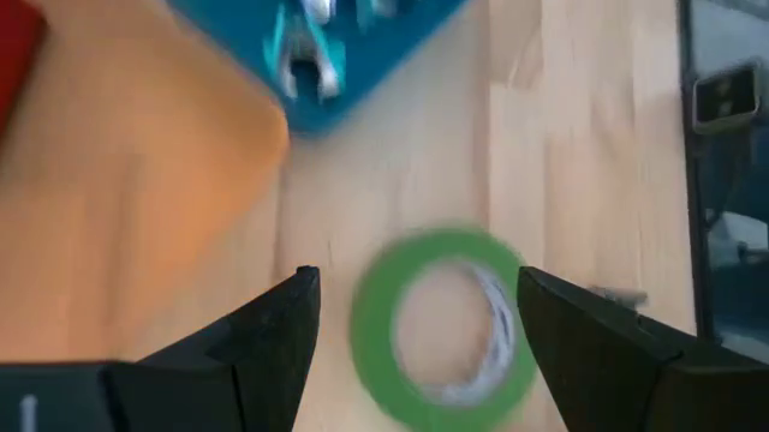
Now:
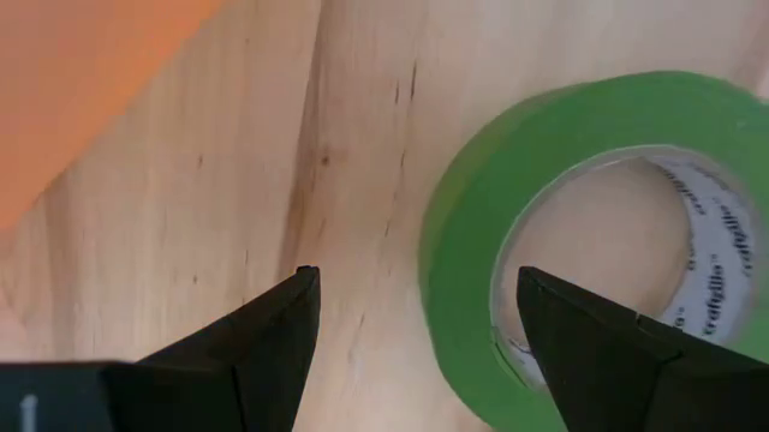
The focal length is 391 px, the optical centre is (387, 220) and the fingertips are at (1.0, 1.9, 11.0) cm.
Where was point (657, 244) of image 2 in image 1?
[468, 329]
